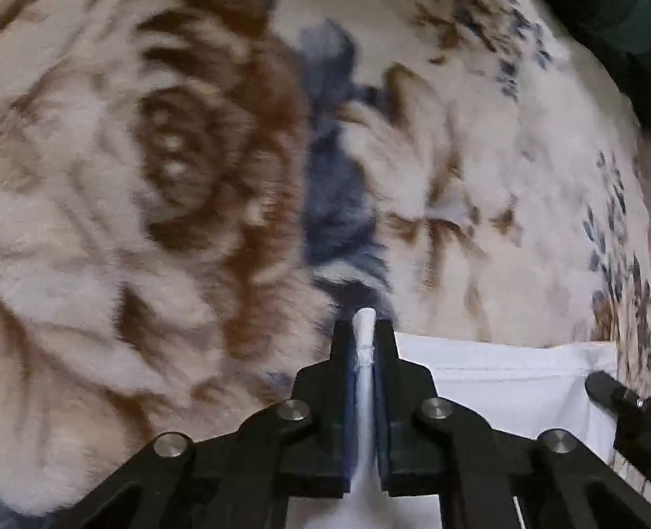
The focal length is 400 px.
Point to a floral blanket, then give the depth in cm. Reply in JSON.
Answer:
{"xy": [96, 150], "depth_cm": 9.7}

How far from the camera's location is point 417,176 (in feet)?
0.58

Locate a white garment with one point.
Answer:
[511,382]

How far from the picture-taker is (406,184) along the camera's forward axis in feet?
0.57

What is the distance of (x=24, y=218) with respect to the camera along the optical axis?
83mm

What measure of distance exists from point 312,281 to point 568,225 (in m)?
0.24

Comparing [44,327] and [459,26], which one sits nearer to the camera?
[44,327]

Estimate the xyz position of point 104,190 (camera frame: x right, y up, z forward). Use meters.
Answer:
(-0.063, 0.019, 0.099)

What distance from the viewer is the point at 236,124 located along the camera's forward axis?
0.13 meters

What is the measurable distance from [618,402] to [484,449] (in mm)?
258

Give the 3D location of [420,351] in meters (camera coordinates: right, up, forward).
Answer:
(0.039, -0.037, 0.159)

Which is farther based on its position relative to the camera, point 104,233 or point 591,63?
point 591,63

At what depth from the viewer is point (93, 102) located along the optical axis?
0.10m

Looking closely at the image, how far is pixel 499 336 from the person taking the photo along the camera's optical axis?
199mm

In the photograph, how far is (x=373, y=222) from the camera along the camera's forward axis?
0.16m

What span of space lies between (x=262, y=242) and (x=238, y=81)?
58 millimetres

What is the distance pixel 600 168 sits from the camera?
0.35 metres

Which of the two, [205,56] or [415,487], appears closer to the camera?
[415,487]

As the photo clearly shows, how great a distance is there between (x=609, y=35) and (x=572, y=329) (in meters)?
0.37
